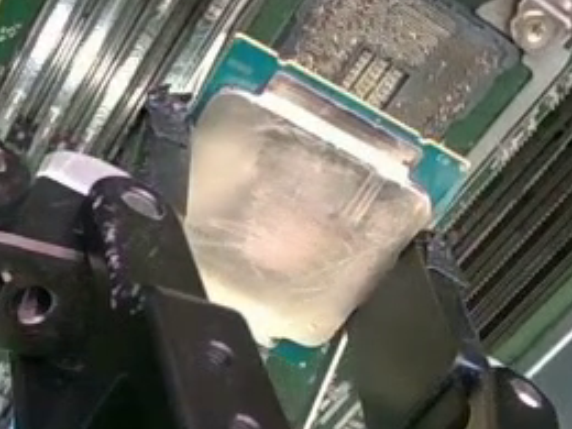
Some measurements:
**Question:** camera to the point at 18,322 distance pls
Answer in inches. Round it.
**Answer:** 4 in

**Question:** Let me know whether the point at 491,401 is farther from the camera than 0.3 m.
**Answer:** No

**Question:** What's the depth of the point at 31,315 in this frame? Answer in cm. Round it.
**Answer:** 10 cm

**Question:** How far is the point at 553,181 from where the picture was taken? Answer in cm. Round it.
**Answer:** 23 cm

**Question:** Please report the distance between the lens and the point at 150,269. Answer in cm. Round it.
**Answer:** 10 cm

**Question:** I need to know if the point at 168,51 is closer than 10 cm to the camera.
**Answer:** No

